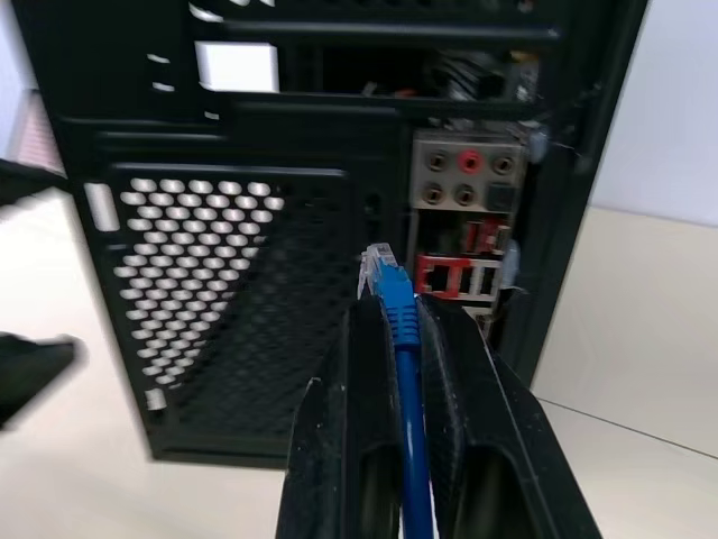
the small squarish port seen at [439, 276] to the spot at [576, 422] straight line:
0.16 m
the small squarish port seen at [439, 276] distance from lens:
0.18 m
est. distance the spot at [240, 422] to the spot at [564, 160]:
0.19 m
